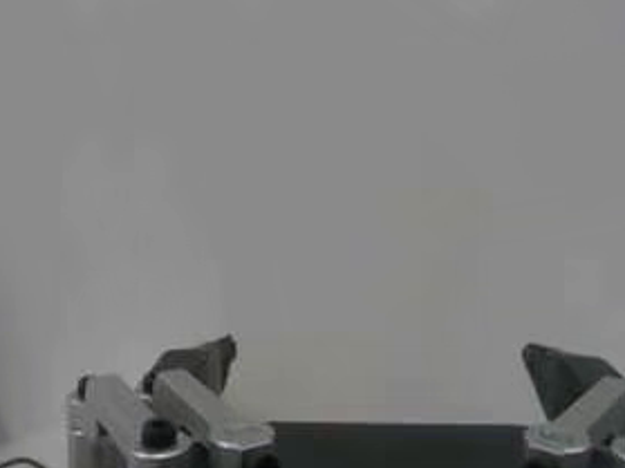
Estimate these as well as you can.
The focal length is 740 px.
Point 287,357 sits 0.712 metres from the camera.
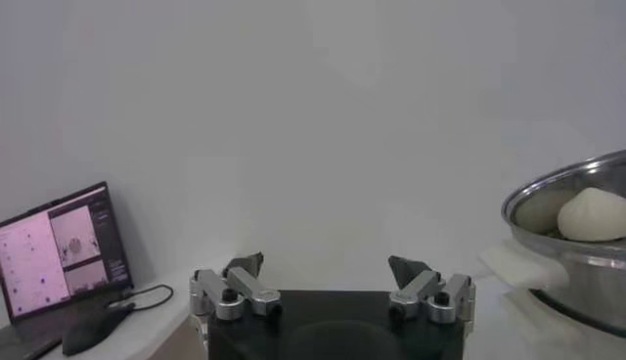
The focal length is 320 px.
Point 370,128 sits 0.638 metres from the camera.
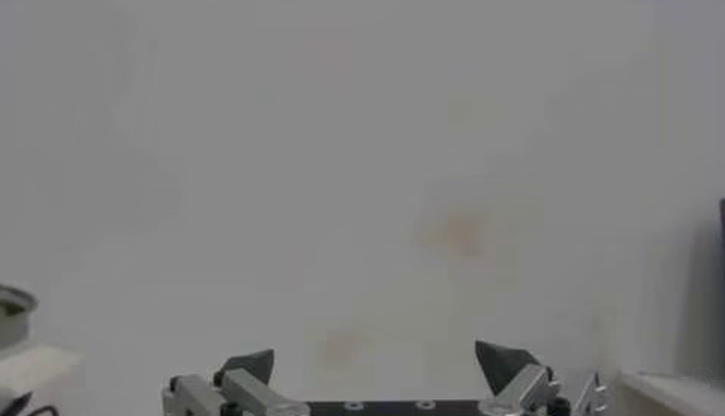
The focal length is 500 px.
Point 581,281 sits 0.693 metres from the camera.
